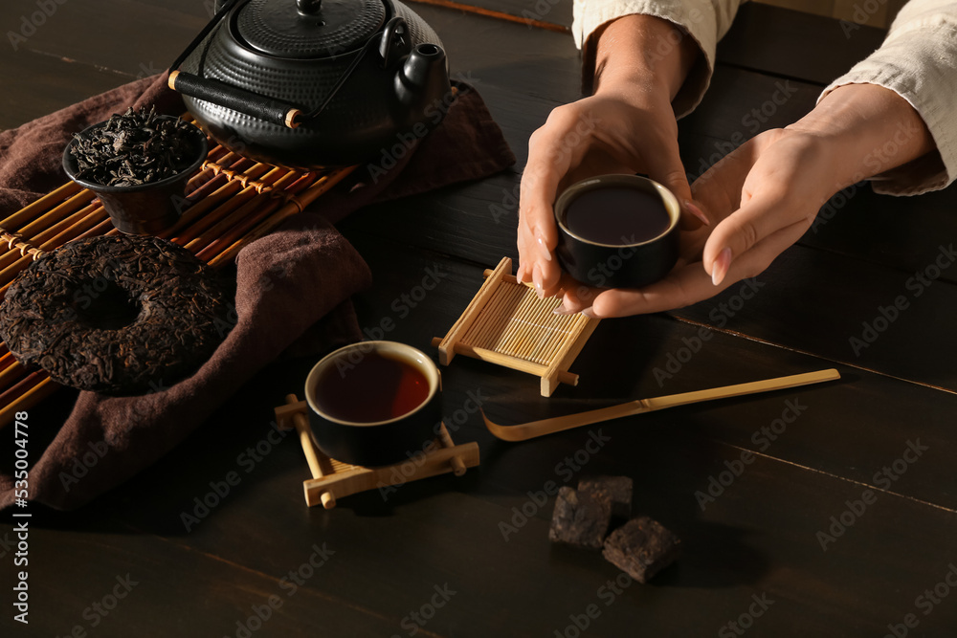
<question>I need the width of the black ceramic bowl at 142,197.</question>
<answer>65 mm</answer>
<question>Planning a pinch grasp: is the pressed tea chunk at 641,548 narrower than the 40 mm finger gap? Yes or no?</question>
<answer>Yes</answer>
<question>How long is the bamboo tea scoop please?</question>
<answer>173 mm</answer>
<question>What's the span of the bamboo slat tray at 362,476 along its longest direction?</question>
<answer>93 mm</answer>
